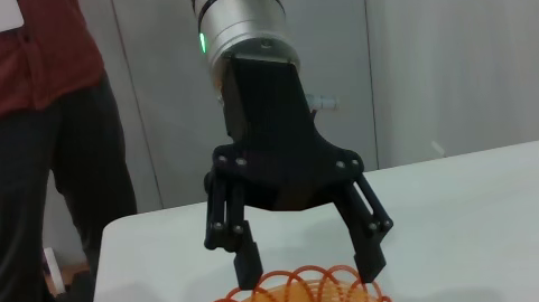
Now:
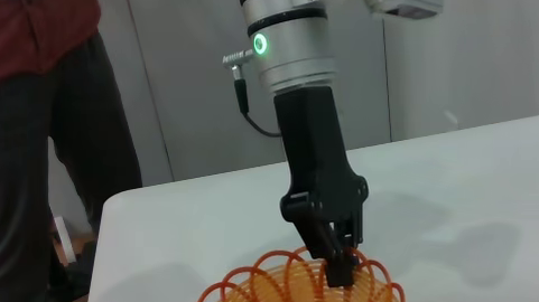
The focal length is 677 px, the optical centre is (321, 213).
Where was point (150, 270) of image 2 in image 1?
[150, 290]
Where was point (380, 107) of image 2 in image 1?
[368, 139]
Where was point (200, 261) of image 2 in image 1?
[198, 281]
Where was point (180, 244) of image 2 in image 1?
[179, 265]
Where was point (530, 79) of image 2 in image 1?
[512, 110]
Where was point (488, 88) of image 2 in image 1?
[472, 119]
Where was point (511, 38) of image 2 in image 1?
[493, 71]
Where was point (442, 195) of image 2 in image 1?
[429, 217]
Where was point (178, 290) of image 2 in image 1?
out of view
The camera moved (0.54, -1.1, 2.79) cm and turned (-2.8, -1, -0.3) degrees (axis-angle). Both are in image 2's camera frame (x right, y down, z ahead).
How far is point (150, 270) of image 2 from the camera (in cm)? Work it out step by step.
In image 1: (150, 290)
Lens distortion: small
Corrected for the turn = (150, 290) rotated by (2.8, 1, 0.3) degrees = (163, 256)
Shift in y = 256 - 270 = -14 px
Pixels from centre = 256 - 213 = 43 px
Depth = (focal length * move down - pixels from centre * move ahead) / shift = (677 * (-1.1) - 43 * 2.79) / (-14) = (-744.7 - 119.97) / (-14) = -864.67 / (-14) = 61.8 cm
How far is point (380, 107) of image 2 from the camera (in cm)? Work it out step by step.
In image 1: (368, 139)
Lens distortion: small
Corrected for the turn = (368, 139) rotated by (2.8, 1, 0.3) degrees = (381, 105)
Shift in y = 105 - 107 = -2 px, too small to triangulate
Depth by eye ≈ 227.9 cm
